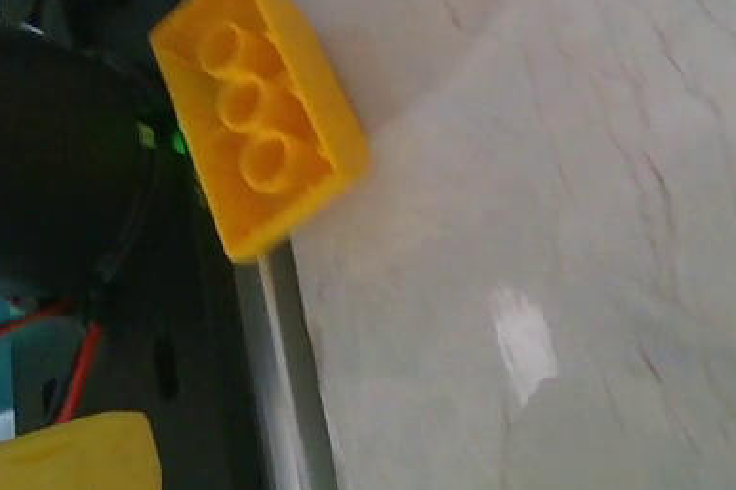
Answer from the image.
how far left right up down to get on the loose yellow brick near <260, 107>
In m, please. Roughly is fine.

0.04 left / 0.01 up

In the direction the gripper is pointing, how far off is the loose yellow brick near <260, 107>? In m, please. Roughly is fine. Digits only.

0.08

